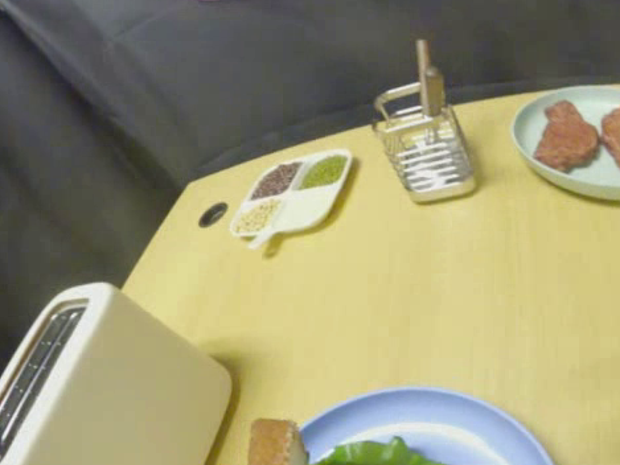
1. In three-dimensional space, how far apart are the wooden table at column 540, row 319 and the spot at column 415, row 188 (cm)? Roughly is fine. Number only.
20
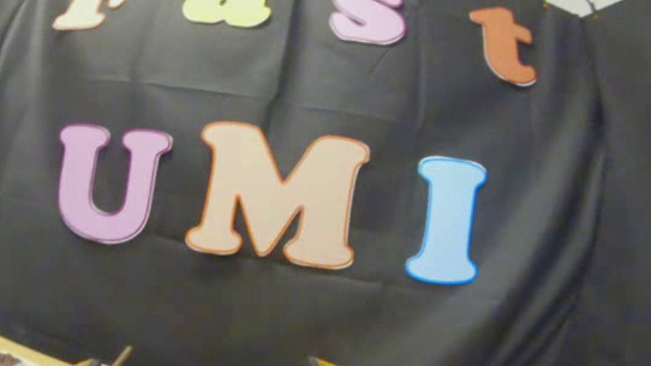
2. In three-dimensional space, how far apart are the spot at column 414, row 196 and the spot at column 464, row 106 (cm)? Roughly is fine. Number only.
27
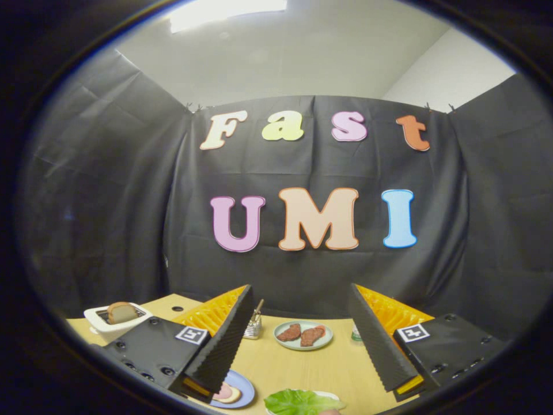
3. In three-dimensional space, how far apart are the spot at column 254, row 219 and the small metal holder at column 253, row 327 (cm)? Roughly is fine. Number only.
52
